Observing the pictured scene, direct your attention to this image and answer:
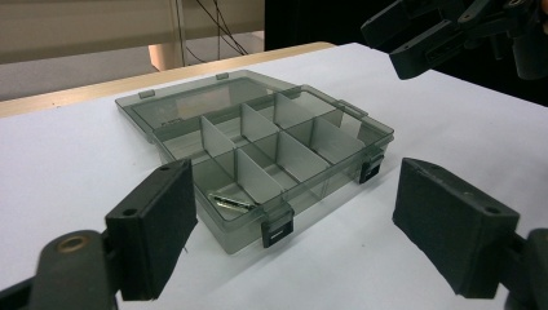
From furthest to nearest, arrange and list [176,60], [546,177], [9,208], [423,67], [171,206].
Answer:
[176,60] → [546,177] → [9,208] → [423,67] → [171,206]

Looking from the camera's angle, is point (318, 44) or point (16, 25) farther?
point (16, 25)

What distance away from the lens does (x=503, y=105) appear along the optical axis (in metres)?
0.448

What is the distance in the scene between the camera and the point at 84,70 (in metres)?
1.984

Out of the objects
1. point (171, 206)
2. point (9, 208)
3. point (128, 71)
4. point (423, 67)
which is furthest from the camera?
point (128, 71)

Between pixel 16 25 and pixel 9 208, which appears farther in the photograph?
pixel 16 25

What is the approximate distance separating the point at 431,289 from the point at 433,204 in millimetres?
154

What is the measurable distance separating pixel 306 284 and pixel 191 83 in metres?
0.331

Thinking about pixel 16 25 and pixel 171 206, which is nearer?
pixel 171 206

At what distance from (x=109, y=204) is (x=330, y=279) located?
18.8cm

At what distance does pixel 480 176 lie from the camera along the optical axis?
30.2cm

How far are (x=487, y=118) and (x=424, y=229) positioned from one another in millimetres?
429

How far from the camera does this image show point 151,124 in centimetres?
32.5

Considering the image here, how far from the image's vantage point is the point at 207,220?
0.708 feet

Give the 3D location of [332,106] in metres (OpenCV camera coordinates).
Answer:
(0.069, -0.057, 0.331)

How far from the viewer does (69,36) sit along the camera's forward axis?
131.4 cm

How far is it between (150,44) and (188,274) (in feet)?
5.439

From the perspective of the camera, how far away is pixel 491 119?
407 millimetres

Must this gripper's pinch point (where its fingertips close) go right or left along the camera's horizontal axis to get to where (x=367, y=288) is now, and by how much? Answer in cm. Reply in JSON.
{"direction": "right", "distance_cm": 5.5}

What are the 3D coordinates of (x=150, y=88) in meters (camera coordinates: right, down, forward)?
(-0.180, -0.097, 0.407)

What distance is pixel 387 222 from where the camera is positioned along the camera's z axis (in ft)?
0.789

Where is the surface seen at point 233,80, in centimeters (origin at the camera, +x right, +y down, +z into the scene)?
(-6.4, -11.8, 44.3)

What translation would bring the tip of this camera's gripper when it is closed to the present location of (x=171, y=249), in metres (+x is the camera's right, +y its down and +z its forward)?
(-0.039, 0.019, -0.034)

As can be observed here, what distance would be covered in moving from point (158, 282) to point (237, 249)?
0.453 feet

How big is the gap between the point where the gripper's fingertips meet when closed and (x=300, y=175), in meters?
0.153

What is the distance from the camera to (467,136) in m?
0.365

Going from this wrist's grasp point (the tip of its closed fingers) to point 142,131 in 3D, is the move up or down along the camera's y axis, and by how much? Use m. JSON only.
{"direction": "up", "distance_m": 0.032}
